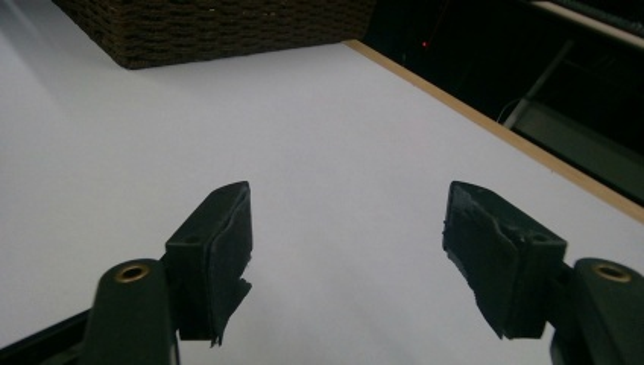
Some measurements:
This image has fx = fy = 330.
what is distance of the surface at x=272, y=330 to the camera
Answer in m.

0.164 m.

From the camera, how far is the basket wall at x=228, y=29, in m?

0.347 m.

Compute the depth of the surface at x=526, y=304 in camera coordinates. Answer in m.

0.070 m.

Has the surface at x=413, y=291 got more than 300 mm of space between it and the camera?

Nope.

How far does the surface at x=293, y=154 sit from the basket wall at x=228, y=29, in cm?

17.4 cm.

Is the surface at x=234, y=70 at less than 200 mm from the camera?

Nope.

